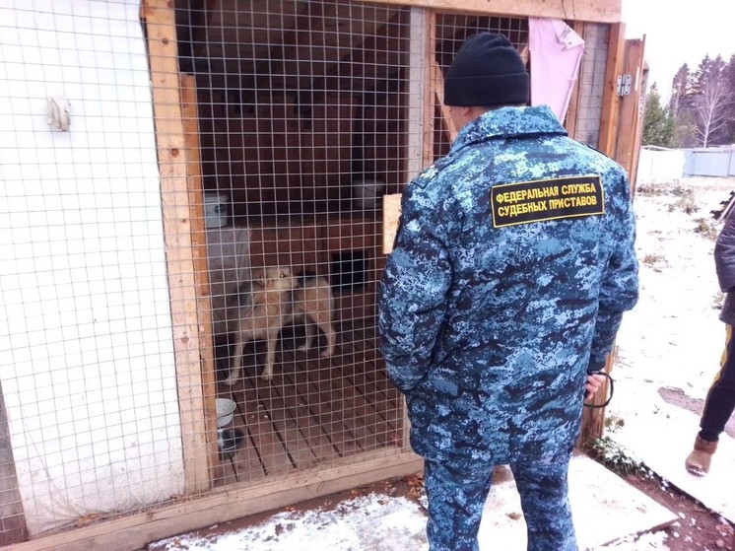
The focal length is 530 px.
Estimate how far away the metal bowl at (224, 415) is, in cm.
321.1
